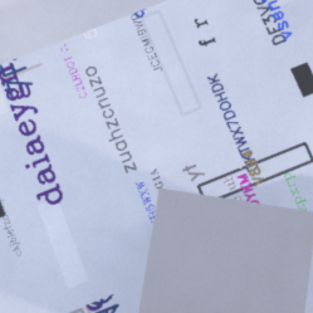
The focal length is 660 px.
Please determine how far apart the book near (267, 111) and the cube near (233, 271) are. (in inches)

3.1

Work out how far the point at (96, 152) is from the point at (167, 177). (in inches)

1.1

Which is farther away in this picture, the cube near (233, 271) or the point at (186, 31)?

point at (186, 31)

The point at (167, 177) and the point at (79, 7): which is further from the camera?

point at (79, 7)

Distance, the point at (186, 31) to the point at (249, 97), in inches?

1.4

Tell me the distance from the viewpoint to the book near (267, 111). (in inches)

9.7

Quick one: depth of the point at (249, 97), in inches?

9.7

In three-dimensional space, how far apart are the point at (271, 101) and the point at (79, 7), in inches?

3.6

